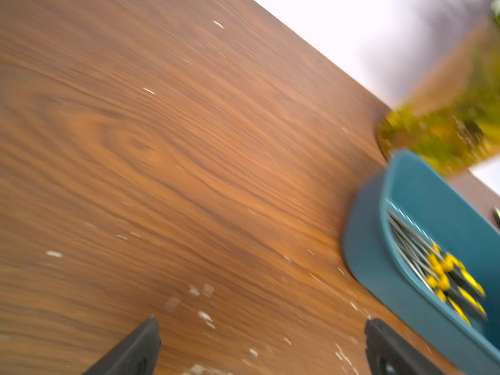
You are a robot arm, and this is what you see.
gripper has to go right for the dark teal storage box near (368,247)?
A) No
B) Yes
B)

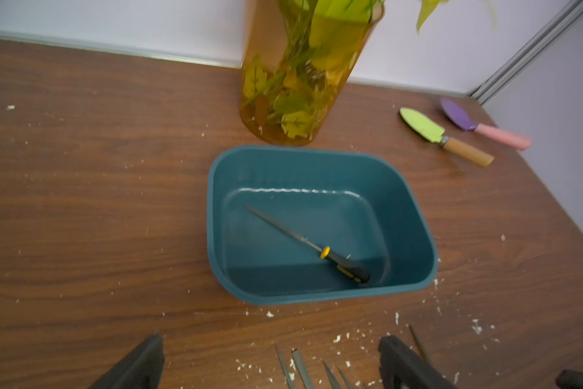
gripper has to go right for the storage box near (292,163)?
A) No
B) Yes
B)

